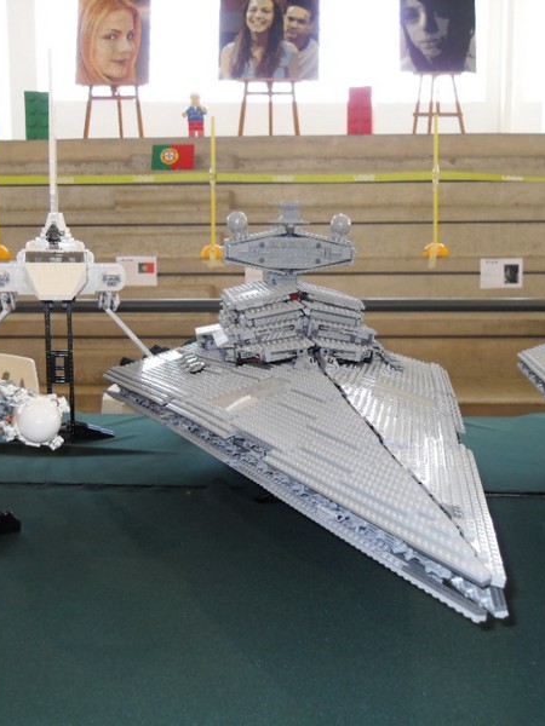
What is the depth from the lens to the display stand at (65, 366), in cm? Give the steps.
Opposite edges: (45, 302), (89, 442)
Actual size across the view: about 26.7 cm
Apparent size = sqrt((89 - 45)^2 + (442 - 302)^2) = 147 px
Focal length: about 780 px
Depth = focal length * actual size / apparent size = 780 * 26.7 / 147 = 141.7 cm
